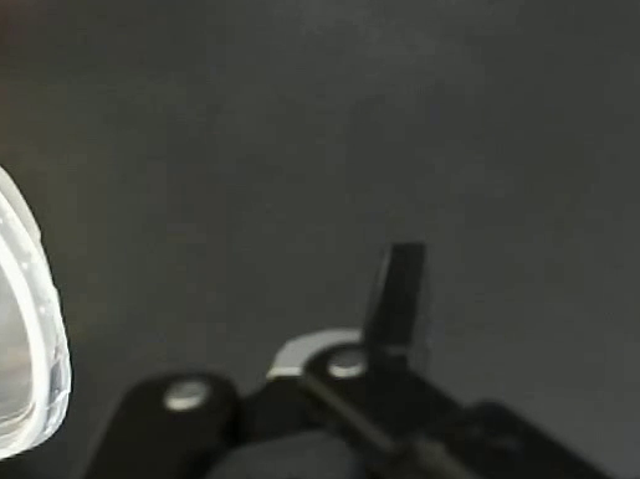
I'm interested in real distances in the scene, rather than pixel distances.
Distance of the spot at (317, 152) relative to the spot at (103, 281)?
13.6 centimeters
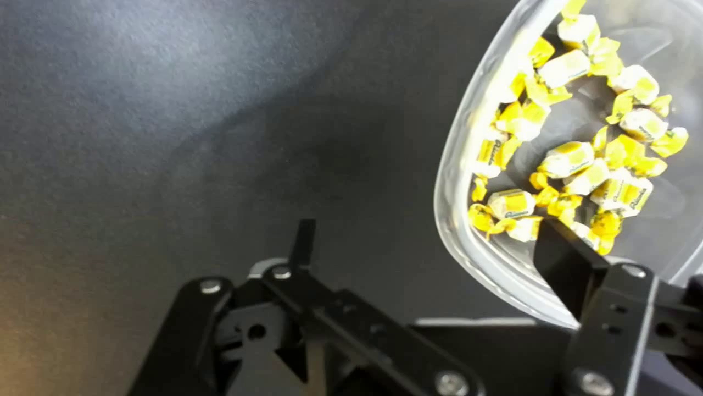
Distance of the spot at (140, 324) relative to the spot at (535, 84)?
25.0 centimeters
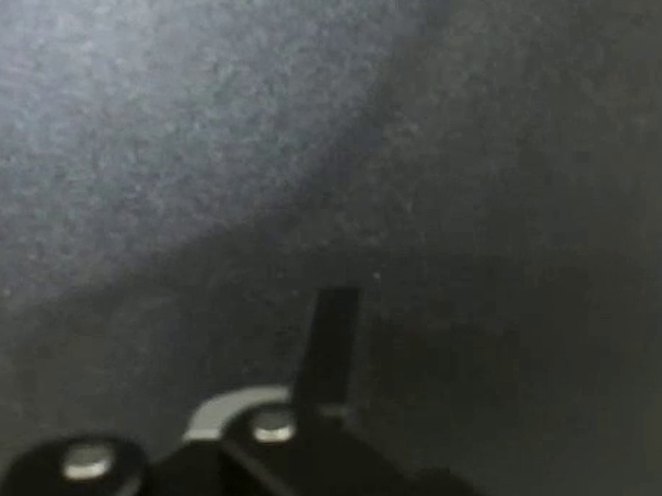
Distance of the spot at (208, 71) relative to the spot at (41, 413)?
6.9 centimeters
